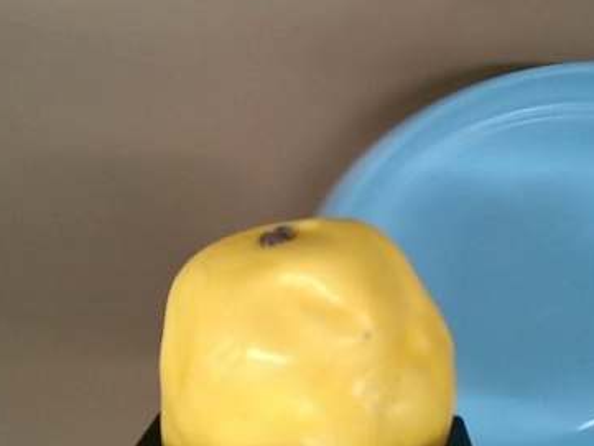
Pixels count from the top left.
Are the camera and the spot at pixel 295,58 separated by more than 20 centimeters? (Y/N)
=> Y
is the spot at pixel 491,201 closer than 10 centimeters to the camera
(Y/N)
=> N
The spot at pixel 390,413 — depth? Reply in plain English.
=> I'd say 12.5 centimeters.
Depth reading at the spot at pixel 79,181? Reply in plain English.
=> Around 26.8 centimeters.
